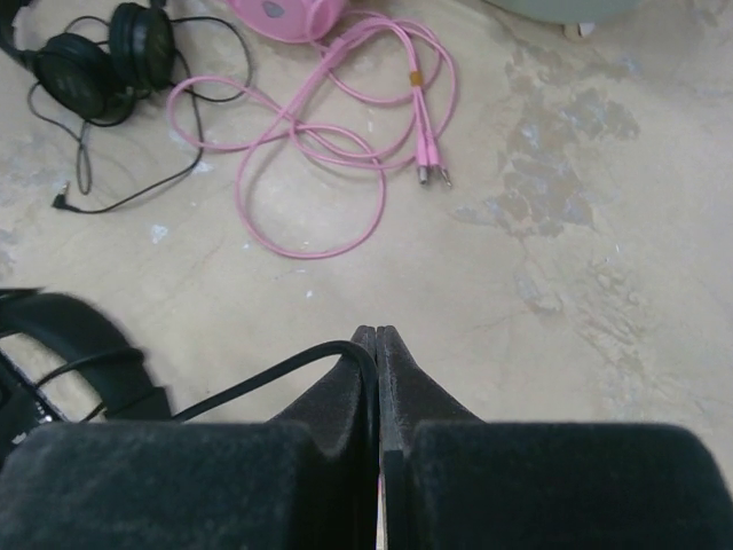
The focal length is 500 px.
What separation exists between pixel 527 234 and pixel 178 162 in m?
0.319

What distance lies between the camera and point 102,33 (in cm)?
48.3

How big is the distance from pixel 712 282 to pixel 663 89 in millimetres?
167

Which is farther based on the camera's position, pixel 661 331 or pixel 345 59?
pixel 345 59

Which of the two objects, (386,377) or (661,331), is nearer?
(386,377)

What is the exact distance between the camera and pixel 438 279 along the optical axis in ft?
1.387

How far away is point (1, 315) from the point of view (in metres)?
0.227

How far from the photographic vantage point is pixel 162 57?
0.442 m

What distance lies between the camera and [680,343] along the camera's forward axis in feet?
1.291

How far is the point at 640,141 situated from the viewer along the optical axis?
41.2 cm

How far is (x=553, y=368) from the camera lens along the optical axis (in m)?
0.404

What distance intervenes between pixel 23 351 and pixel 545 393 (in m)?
0.470

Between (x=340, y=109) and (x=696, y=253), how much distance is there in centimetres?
32.6

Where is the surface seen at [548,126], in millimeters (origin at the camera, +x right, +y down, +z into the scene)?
(156, -127, 423)

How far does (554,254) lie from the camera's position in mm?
412

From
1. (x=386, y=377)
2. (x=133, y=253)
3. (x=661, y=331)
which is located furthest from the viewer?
(x=133, y=253)

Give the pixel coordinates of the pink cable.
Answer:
[328, 149]

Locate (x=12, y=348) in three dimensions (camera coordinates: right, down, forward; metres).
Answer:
(-0.329, 0.069, 0.466)
